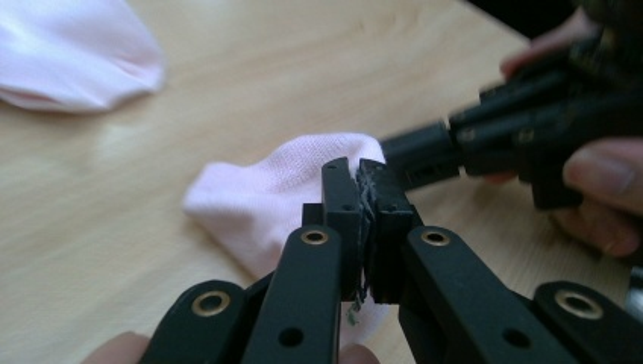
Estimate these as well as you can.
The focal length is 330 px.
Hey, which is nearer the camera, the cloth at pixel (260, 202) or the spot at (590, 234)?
cloth at pixel (260, 202)
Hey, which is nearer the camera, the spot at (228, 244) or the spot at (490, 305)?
spot at (490, 305)
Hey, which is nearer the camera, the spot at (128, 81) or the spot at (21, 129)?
spot at (21, 129)
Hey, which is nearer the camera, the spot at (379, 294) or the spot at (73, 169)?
spot at (379, 294)
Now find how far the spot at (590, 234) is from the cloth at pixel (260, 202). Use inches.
6.0
